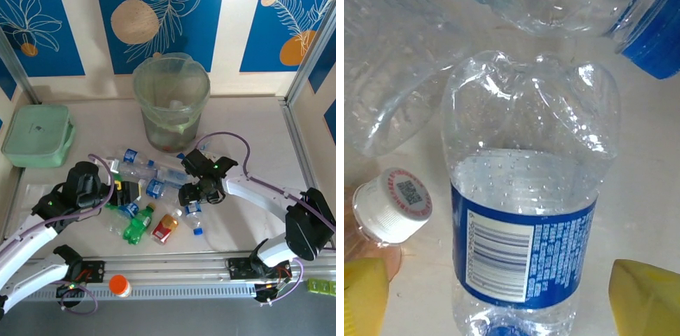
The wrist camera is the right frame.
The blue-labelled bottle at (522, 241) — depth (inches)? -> 4.5
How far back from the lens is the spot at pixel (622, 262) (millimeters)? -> 90
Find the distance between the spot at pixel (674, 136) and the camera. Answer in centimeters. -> 15.0
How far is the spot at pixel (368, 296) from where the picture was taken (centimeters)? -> 8.1
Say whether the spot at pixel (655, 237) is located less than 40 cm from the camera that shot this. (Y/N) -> Y
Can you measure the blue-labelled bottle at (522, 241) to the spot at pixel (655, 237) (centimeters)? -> 8.4
